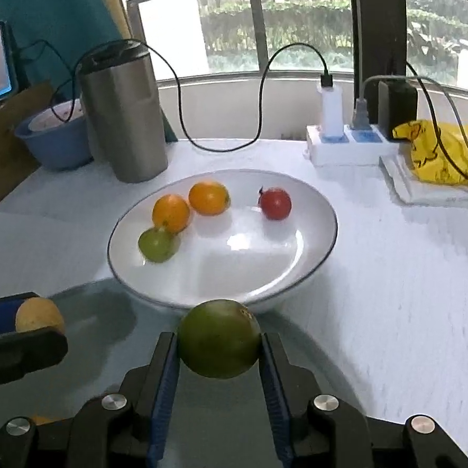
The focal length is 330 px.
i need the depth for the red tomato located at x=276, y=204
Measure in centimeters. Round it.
Somewhere near 27 cm.
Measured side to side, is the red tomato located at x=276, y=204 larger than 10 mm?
yes
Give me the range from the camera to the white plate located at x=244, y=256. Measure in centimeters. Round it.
26 cm.
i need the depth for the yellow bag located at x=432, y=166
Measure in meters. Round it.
Estimated at 0.25 m.
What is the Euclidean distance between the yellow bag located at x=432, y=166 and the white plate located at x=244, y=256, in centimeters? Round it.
Best guess: 20 cm.
